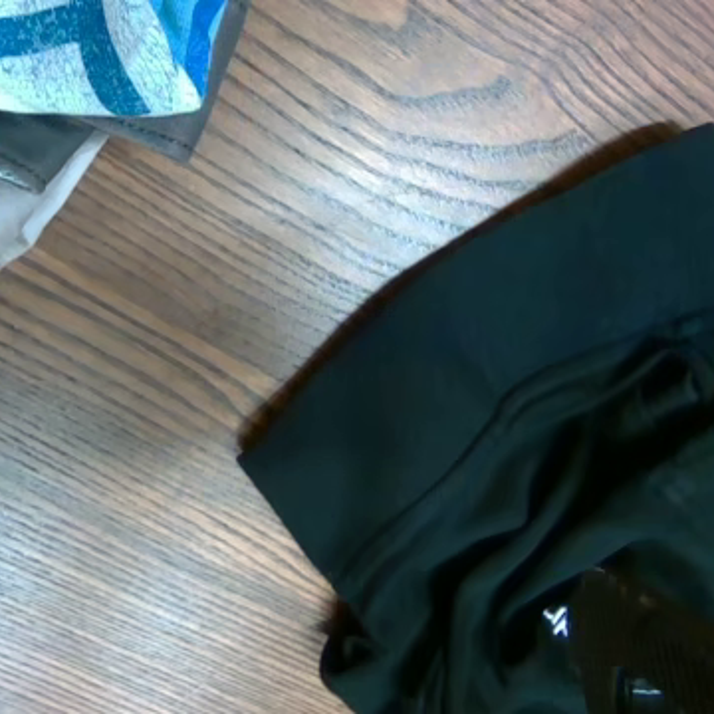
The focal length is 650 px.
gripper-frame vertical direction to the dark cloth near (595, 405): Down.
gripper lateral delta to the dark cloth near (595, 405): Right 108 millimeters.
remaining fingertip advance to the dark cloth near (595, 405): 113 millimeters.
